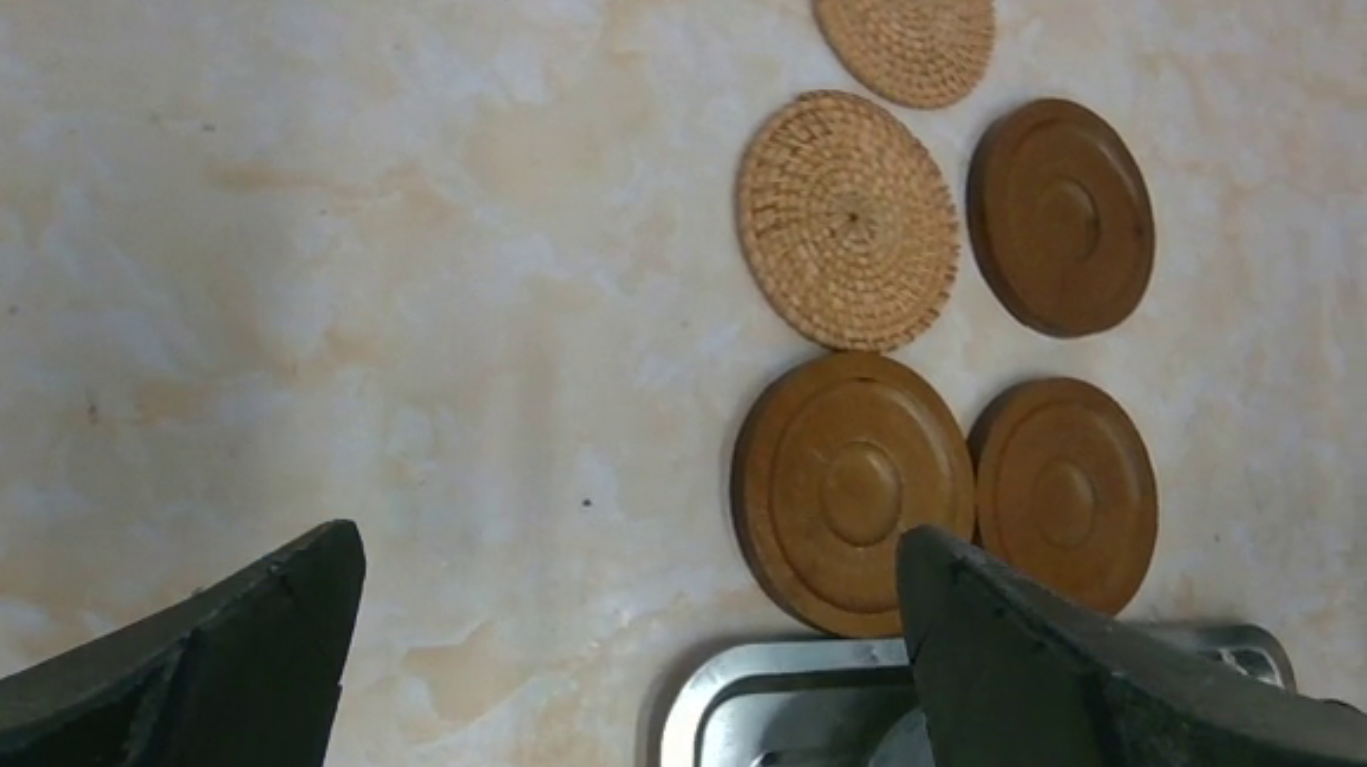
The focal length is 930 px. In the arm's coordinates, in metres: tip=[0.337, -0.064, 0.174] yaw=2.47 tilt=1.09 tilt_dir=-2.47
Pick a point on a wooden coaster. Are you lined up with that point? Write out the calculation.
Wooden coaster: at (1061, 206)
Spot straight below the gripper: (437, 569)
Error right in the image ~ 0.277 m
Error up in the image ~ 0.166 m
Image right, in the arm's axes = (cos(yaw), sin(yaw)) = (cos(2.47), sin(2.47)) = (-0.783, 0.622)
Image up, in the arm's axes = (-sin(yaw), cos(yaw)) = (-0.622, -0.783)
Move = error right * image right + error up * image up = 0.277 * (-0.783, 0.622) + 0.166 * (-0.622, -0.783) = (-0.320, 0.042) m
New position = tip + move = (0.337, -0.064) + (-0.320, 0.042) = (0.017, -0.022) m
Distance to move = sqrt((-0.320)**2 + 0.042**2) = 0.323 m
Lined up (within 0.02 m)? 0.323 >= 0.02, so no
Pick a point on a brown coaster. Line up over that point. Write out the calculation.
Brown coaster: at (851, 459)
Spot straight below the gripper: (437, 569)
Error right in the image ~ 0.157 m
Error up in the image ~ 0.044 m
Image right, in the arm's axes = (cos(yaw), sin(yaw)) = (cos(2.47), sin(2.47)) = (-0.783, 0.622)
Image up, in the arm's axes = (-sin(yaw), cos(yaw)) = (-0.622, -0.783)
Move = error right * image right + error up * image up = 0.157 * (-0.783, 0.622) + 0.044 * (-0.622, -0.783) = (-0.150, 0.063) m
New position = tip + move = (0.337, -0.064) + (-0.150, 0.063) = (0.187, -0.001) m
Distance to move = sqrt((-0.150)**2 + 0.063**2) = 0.163 m
Lined up already (within 0.02 m)? 0.163 >= 0.02, so no
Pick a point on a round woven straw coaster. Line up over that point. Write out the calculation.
Round woven straw coaster: at (844, 204)
Spot straight below the gripper: (437, 569)
Error right in the image ~ 0.155 m
Error up in the image ~ 0.146 m
Image right, in the arm's axes = (cos(yaw), sin(yaw)) = (cos(2.47), sin(2.47)) = (-0.783, 0.622)
Image up, in the arm's axes = (-sin(yaw), cos(yaw)) = (-0.622, -0.783)
Move = error right * image right + error up * image up = 0.155 * (-0.783, 0.622) + 0.146 * (-0.622, -0.783) = (-0.212, -0.018) m
New position = tip + move = (0.337, -0.064) + (-0.212, -0.018) = (0.125, -0.082) m
Distance to move = sqrt((-0.212)**2 + (-0.018)**2) = 0.213 m
Lined up already (within 0.02 m)? 0.213 >= 0.02, so no
